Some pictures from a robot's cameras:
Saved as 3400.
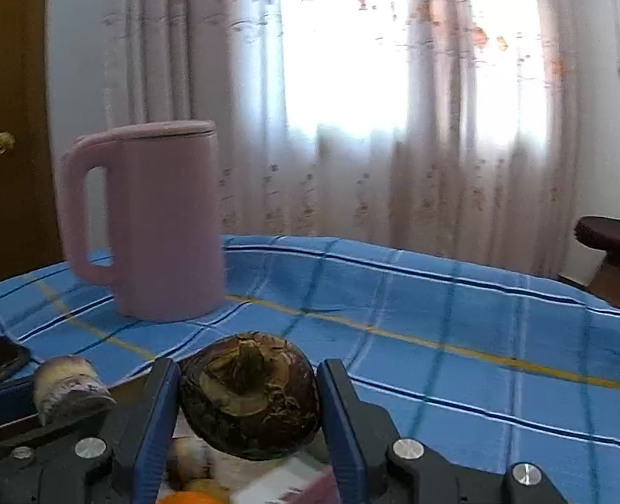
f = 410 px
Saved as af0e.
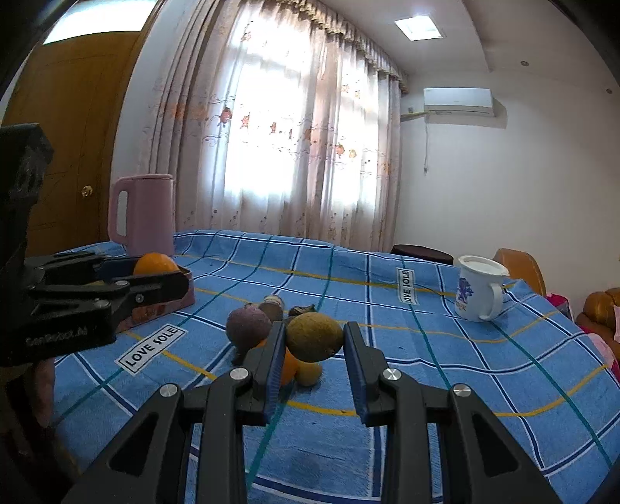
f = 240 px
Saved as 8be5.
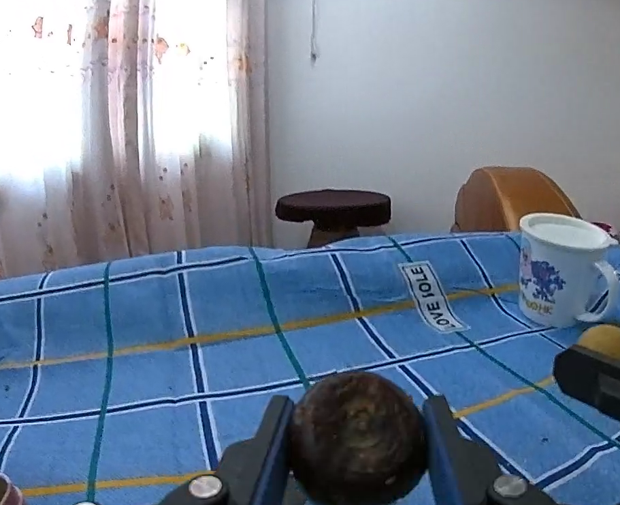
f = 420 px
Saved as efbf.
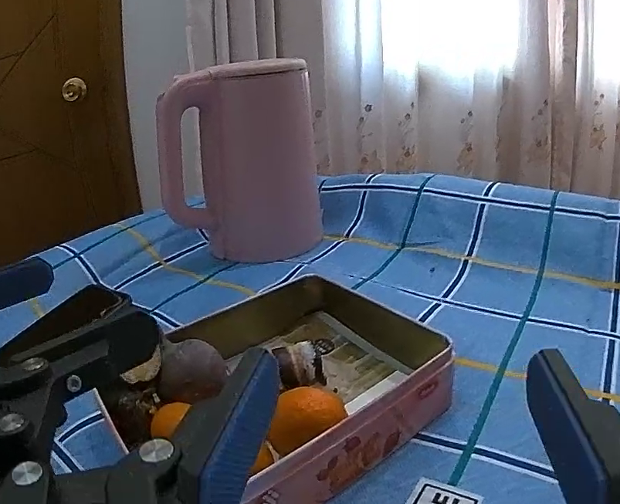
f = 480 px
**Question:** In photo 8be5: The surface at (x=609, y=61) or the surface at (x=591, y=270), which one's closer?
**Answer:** From the camera's viewpoint, the closer of the surface at (x=591, y=270) and the surface at (x=609, y=61) is the surface at (x=591, y=270).

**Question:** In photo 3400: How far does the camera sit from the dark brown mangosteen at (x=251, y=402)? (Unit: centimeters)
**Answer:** Measured from the camera, the dark brown mangosteen at (x=251, y=402) is 10.2cm away.

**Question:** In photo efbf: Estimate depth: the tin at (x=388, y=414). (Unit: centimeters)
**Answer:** The distance from the camera to the tin at (x=388, y=414) is 24.9cm.

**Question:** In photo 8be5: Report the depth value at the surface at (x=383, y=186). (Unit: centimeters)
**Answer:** The camera sees the surface at (x=383, y=186) at a depth of 250.4cm.

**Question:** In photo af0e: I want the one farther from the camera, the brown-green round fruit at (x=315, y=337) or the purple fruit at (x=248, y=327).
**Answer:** In terms of distance to the camera, between the brown-green round fruit at (x=315, y=337) and the purple fruit at (x=248, y=327) the larger belongs to the purple fruit.

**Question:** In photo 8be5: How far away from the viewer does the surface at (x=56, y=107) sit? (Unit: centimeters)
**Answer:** Relative to the camera, the surface at (x=56, y=107) sits at a depth of 109.4cm.

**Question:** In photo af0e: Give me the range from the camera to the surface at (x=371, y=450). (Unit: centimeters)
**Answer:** The distance between the lens and the surface at (x=371, y=450) is 12.5cm.

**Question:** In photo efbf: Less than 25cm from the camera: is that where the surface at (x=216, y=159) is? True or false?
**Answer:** false

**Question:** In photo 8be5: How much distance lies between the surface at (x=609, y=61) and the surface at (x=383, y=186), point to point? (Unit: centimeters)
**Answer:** The actual distance between the surface at (x=609, y=61) and the surface at (x=383, y=186) is close to 170.4cm.

